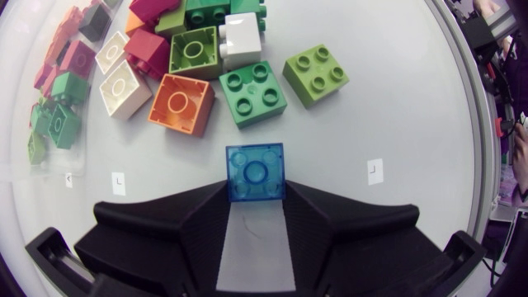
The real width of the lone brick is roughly 3.1 centimeters.
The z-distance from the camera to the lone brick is 9.9 centimeters.
